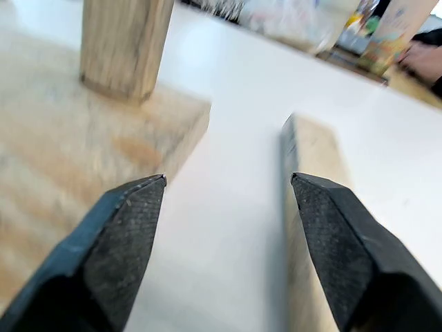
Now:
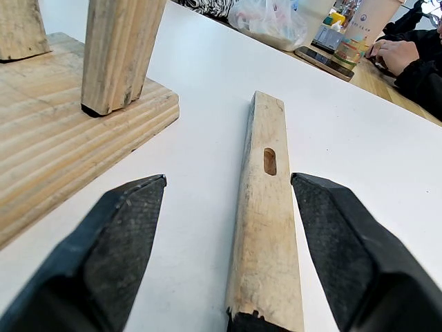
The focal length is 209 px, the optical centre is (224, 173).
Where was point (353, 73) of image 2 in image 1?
[386, 78]
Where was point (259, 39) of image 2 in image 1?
[277, 42]
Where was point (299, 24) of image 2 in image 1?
[322, 23]
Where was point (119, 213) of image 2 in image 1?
on the gripper
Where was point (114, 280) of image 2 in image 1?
on the gripper
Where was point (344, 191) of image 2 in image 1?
on the gripper
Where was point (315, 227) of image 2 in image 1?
on the gripper
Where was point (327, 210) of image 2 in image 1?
on the gripper
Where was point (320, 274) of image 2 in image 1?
on the gripper
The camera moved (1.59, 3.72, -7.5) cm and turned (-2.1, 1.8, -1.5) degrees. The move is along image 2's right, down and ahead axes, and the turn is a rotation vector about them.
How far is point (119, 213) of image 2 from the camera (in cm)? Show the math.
In image 1: it moves with the camera, so can't triangulate
Depth: about 6.4 cm
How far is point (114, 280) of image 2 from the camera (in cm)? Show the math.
In image 1: it moves with the camera, so can't triangulate
Depth: about 6.2 cm
